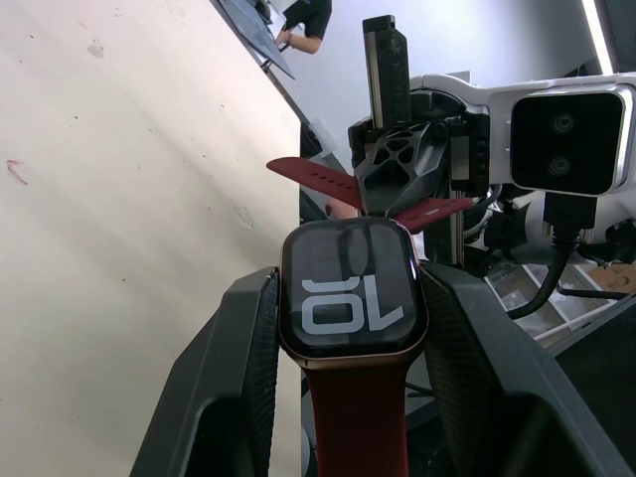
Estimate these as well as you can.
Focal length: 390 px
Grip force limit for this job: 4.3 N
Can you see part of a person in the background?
Yes, near the top.
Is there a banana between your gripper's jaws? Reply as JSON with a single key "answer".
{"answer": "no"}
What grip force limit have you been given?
4.3 N
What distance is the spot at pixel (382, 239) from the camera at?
Around 0.099 metres.
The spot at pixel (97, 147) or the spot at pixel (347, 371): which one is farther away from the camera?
The spot at pixel (97, 147).
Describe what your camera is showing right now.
My dark gripper jaws are holding a smartwatch with a red band beside a pale, marked surface, with another robot arm and part of a person in the background.
